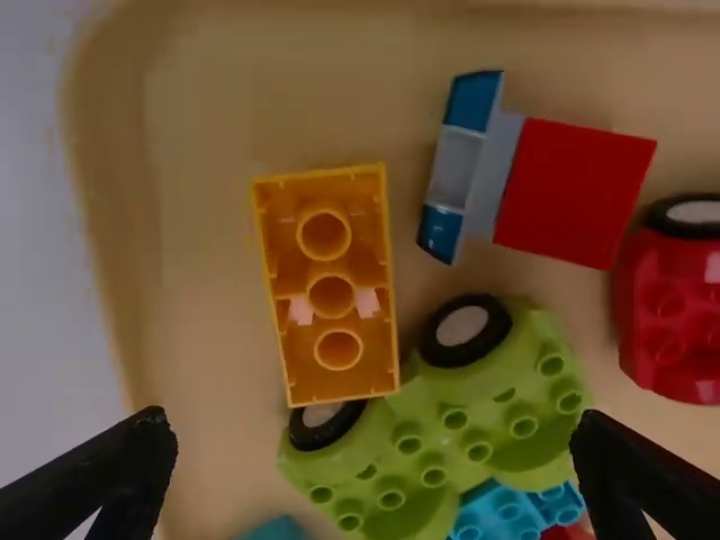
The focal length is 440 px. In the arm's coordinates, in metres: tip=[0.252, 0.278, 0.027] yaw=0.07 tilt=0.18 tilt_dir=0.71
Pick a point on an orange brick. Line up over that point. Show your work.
Orange brick: at (329, 264)
Where the gripper would land: (355, 359)
Offset right in the picture ~ -0.006 m
Offset up in the picture ~ 0.026 m
Picture right, in the arm's axes = (cos(yaw), sin(yaw)) = (cos(0.07), sin(0.07)) = (0.998, 0.070)
Picture up, in the arm's axes = (-sin(yaw), cos(yaw)) = (-0.070, 0.998)
Move = offset right * picture right + offset up * picture up = -0.006 * (0.998, 0.070) + 0.026 * (-0.070, 0.998) = (-0.008, 0.026) m
New position = tip + move = (0.252, 0.278) + (-0.008, 0.026) = (0.244, 0.304) m
Distance to move = sqrt((-0.008)**2 + 0.026**2) = 0.027 m
Lined up before the move (within 0.02 m)? 0.027 >= 0.02, so no
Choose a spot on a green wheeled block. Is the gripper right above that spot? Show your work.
Green wheeled block: at (439, 444)
Where the gripper would land: (355, 359)
Offset right in the picture ~ 0.026 m
Offset up in the picture ~ -0.035 m
Picture right, in the arm's axes = (cos(yaw), sin(yaw)) = (cos(0.07), sin(0.07)) = (0.998, 0.070)
Picture up, in the arm's axes = (-sin(yaw), cos(yaw)) = (-0.070, 0.998)
Move = offset right * picture right + offset up * picture up = 0.026 * (0.998, 0.070) + (-0.035) * (-0.070, 0.998) = (0.028, -0.033) m
New position = tip + move = (0.252, 0.278) + (0.028, -0.033) = (0.280, 0.245) m
Distance to move = sqrt(0.028**2 + (-0.033)**2) = 0.043 m
Lined up (within 0.02 m)? 0.043 >= 0.02, so no
